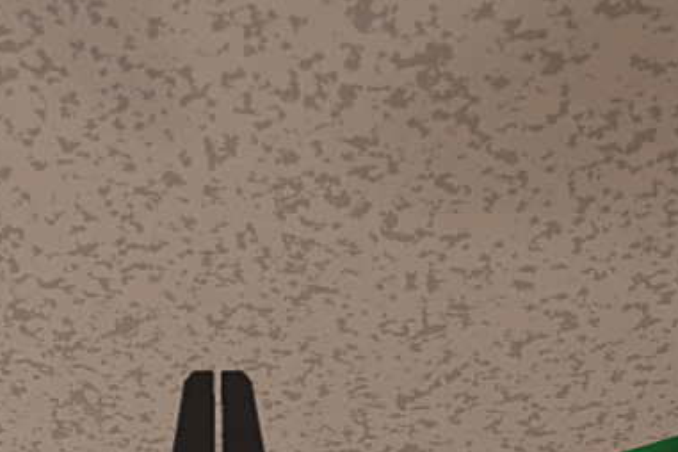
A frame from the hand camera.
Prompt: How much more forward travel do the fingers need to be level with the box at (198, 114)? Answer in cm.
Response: Roughly 3.0 centimetres.

